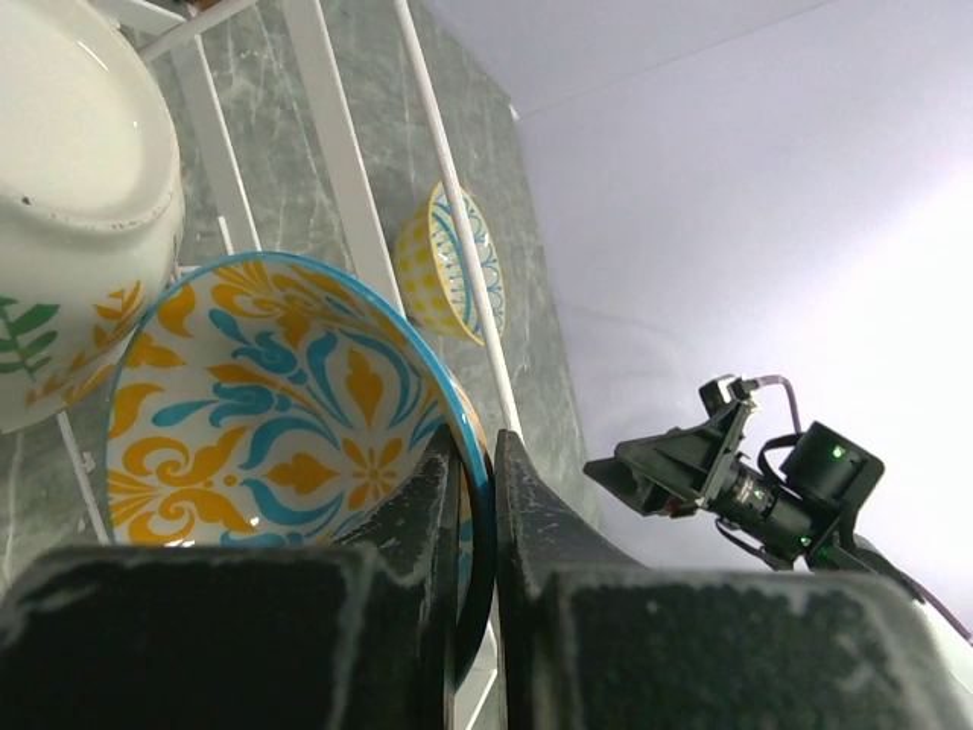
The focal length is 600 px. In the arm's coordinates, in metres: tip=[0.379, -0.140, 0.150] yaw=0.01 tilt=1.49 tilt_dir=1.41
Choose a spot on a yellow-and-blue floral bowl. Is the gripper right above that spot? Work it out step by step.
Yellow-and-blue floral bowl: pixel (275, 402)
Spot straight below the gripper: (324, 473)
Offset right in the picture ≈ -0.017 m
Offset up in the picture ≈ 0.016 m
Picture right, in the arm's axes = (cos(yaw), sin(yaw)) = (cos(0.01), sin(0.01)) = (1.000, 0.010)
Picture up, in the arm's axes = (-sin(yaw), cos(yaw)) = (-0.010, 1.000)
Move = offset right · picture right + offset up · picture up = -0.017 · (1.000, 0.010) + 0.016 · (-0.010, 1.000) = (-0.017, 0.016) m
New position = tip + move = (0.379, -0.140) + (-0.017, 0.016) = (0.362, -0.124) m
Length of the move = √((-0.017)² + 0.016²) = 0.023 m
Lined up (within 0.02 m)? 0.023 ≥ 0.02, so no
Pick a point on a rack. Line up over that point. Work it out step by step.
Rack: pixel (342, 169)
Spot straight below the gripper: (324, 473)
Offset right in the picture ≈ -0.018 m, ignoring height (the point only appears right of the landing spot because of the viewpoint)
Offset up in the picture ≈ 0.101 m
Picture right, in the arm's axes = (cos(yaw), sin(yaw)) = (cos(0.01), sin(0.01)) = (1.000, 0.010)
Picture up, in the arm's axes = (-sin(yaw), cos(yaw)) = (-0.010, 1.000)
Move = offset right · picture right + offset up · picture up = -0.018 · (1.000, 0.010) + 0.101 · (-0.010, 1.000) = (-0.019, 0.101) m
New position = tip + move = (0.379, -0.140) + (-0.019, 0.101) = (0.360, -0.039) m
Length of the move = √((-0.019)² + 0.101²) = 0.103 m
Lined up before moving (within 0.02 m)? 0.103 ≥ 0.02, so no
